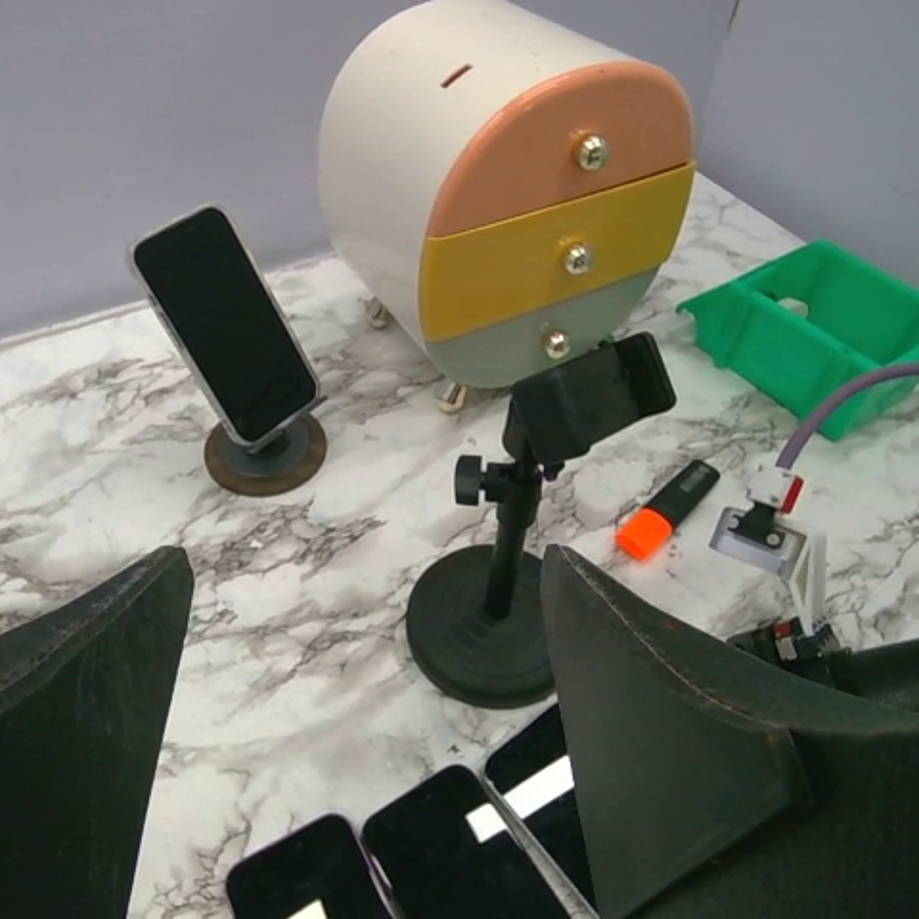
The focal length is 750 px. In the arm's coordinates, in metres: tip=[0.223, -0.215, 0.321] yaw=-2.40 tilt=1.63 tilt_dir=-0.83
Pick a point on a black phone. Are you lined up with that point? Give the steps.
Black phone: pixel (311, 875)
Spot straight below the gripper: below the picture
Offset right in the picture ≈ -0.038 m
Offset up in the picture ≈ 0.021 m
Picture right, in the arm's axes = (cos(yaw), sin(yaw)) = (cos(-2.40), sin(-2.40)) = (-0.737, -0.675)
Picture up, in the arm's axes = (-sin(yaw), cos(yaw)) = (0.675, -0.737)
Move = offset right × picture right + offset up × picture up = -0.038 × (-0.737, -0.675) + 0.021 × (0.675, -0.737) = (0.042, 0.010) m
Goal = tip + move = (0.223, -0.215) + (0.042, 0.010) = (0.265, -0.205) m
Length of the move = √(0.042² + 0.010²) = 0.043 m
Lined up (within 0.02 m)? 0.043 ≥ 0.02, so no
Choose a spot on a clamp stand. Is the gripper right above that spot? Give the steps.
Clamp stand: pixel (286, 464)
Spot straight below the gripper: below the picture
Offset right in the picture ≈ -0.076 m
Offset up in the picture ≈ 0.302 m
Picture right, in the arm's axes = (cos(yaw), sin(yaw)) = (cos(-2.40), sin(-2.40)) = (-0.737, -0.675)
Picture up, in the arm's axes = (-sin(yaw), cos(yaw)) = (0.675, -0.737)
Move = offset right × picture right + offset up × picture up = -0.076 × (-0.737, -0.675) + 0.302 × (0.675, -0.737) = (0.260, -0.171) m
Goal = tip + move = (0.223, -0.215) + (0.260, -0.171) = (0.483, -0.386) m
Length of the move = √(0.260² + (-0.171)²) = 0.311 m
Lined up (within 0.02 m)? 0.311 ≥ 0.02, so no
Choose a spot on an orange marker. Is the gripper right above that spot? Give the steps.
Orange marker: pixel (669, 508)
Spot straight below the gripper: below the picture
Offset right in the picture ≈ 0.199 m
Offset up in the picture ≈ 0.253 m
Picture right, in the arm's axes = (cos(yaw), sin(yaw)) = (cos(-2.40), sin(-2.40)) = (-0.737, -0.675)
Picture up, in the arm's axes = (-sin(yaw), cos(yaw)) = (0.675, -0.737)
Move = offset right × picture right + offset up × picture up = 0.199 × (-0.737, -0.675) + 0.253 × (0.675, -0.737) = (0.024, -0.321) m
Goal = tip + move = (0.223, -0.215) + (0.024, -0.321) = (0.247, -0.536) m
Length of the move = √(0.024² + (-0.321)²) = 0.322 m
Lined up (within 0.02 m)? 0.322 ≥ 0.02, so no
